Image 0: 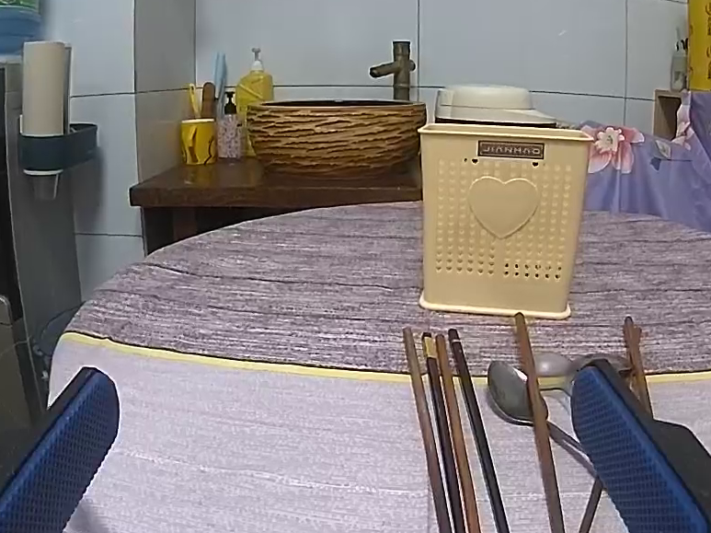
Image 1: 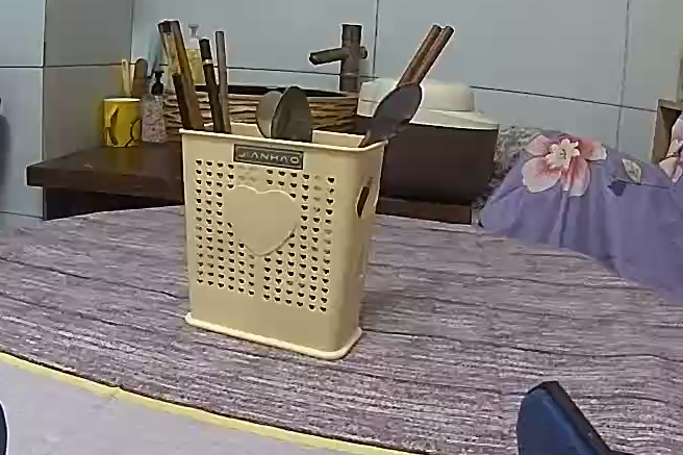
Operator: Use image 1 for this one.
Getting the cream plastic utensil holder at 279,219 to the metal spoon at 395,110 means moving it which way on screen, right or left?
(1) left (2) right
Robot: (2)
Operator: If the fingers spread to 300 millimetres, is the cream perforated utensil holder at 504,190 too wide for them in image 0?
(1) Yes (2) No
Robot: (2)
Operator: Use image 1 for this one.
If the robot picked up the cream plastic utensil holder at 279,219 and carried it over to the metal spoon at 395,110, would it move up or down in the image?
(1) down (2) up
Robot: (2)
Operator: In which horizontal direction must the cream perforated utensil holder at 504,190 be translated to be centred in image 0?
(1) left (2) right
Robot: (1)
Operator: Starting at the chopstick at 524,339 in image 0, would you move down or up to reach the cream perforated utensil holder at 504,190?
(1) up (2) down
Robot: (1)
